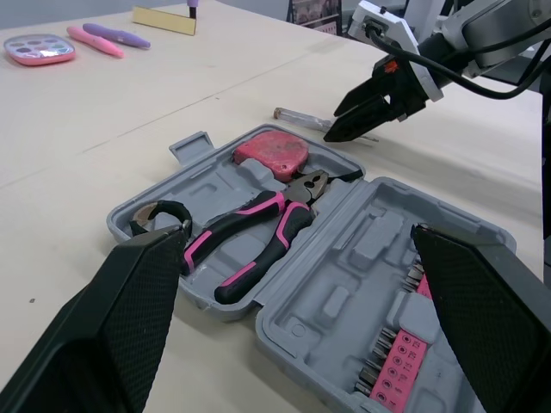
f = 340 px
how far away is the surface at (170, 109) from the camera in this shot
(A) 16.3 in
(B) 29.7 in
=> A
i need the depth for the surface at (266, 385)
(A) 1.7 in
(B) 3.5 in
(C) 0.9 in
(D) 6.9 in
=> D
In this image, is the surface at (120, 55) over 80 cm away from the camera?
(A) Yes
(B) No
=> B
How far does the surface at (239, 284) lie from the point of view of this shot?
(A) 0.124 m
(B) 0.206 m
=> B
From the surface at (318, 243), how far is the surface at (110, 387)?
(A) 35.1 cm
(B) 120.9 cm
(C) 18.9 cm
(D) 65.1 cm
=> C
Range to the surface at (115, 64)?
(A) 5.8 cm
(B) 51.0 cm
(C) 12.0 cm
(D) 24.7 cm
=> B
